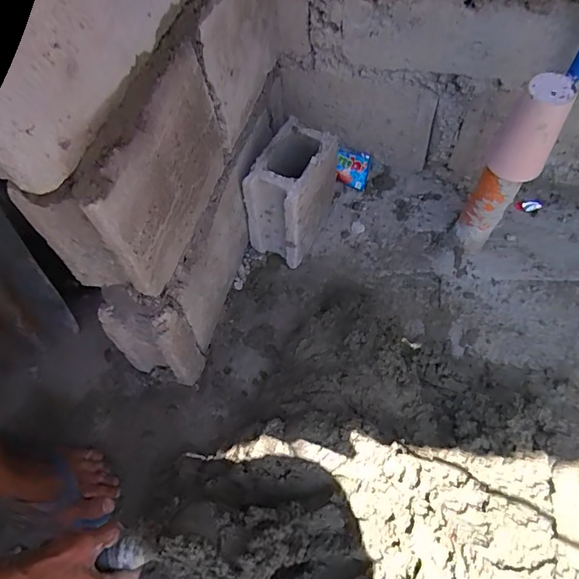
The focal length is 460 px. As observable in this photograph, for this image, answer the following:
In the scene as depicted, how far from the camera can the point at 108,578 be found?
0.47 meters

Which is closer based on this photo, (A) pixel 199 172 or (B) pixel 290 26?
(A) pixel 199 172

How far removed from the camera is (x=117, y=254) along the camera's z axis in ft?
1.50

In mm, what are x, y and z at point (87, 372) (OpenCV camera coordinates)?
(-343, 142, 774)

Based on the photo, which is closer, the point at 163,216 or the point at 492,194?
the point at 163,216

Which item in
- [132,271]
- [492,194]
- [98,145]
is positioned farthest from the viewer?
[492,194]

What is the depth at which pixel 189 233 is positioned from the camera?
58.1 cm

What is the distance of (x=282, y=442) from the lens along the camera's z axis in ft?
1.97

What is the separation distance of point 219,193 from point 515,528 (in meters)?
0.58

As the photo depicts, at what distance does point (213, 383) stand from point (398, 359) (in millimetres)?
304

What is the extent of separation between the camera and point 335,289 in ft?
2.70

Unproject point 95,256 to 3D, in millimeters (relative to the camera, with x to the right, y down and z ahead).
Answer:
(-213, -36, 501)

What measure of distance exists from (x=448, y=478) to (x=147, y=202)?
0.48 m

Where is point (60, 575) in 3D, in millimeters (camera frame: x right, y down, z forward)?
(-226, 283, 451)

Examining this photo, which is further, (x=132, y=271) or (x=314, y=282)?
(x=314, y=282)

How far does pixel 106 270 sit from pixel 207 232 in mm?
159

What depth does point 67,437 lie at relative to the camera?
718mm

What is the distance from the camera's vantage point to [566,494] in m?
0.64

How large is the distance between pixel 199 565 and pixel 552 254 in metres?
0.78

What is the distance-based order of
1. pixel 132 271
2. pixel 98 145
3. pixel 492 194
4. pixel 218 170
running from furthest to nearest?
1. pixel 492 194
2. pixel 218 170
3. pixel 132 271
4. pixel 98 145

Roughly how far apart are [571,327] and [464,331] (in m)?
0.18

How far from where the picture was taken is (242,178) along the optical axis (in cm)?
72.1

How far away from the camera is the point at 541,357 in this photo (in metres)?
0.75
